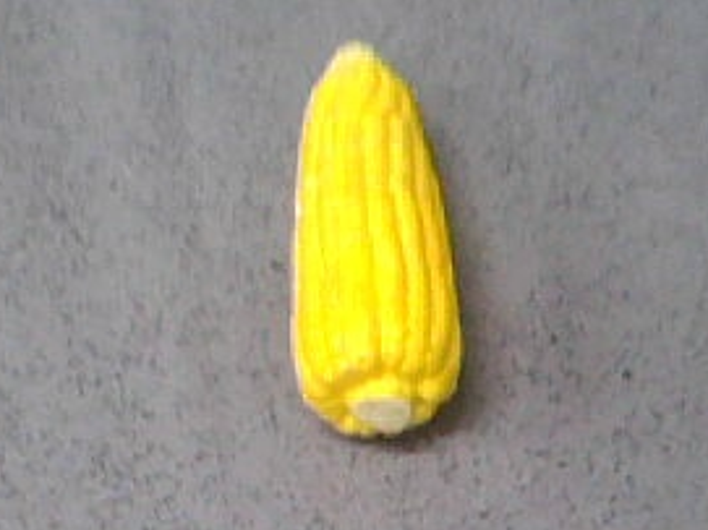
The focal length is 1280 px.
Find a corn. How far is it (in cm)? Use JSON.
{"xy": [377, 322], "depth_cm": 37.4}
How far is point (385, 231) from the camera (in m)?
0.398
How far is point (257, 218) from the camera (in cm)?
47.2
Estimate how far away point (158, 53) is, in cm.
54.7
